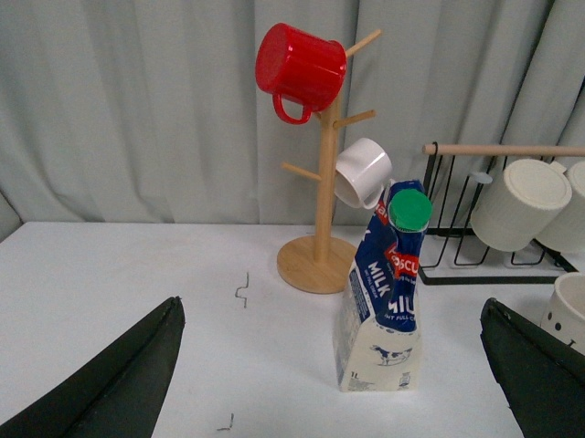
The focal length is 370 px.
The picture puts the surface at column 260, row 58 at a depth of 0.37 m.
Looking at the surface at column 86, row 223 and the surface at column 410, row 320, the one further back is the surface at column 86, row 223.
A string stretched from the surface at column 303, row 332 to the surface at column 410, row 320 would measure 0.17 m.
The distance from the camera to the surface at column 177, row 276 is 0.51 m.
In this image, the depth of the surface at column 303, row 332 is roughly 0.43 m.
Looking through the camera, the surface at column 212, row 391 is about 0.36 m away.
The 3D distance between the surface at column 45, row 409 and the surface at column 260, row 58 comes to 0.37 m.
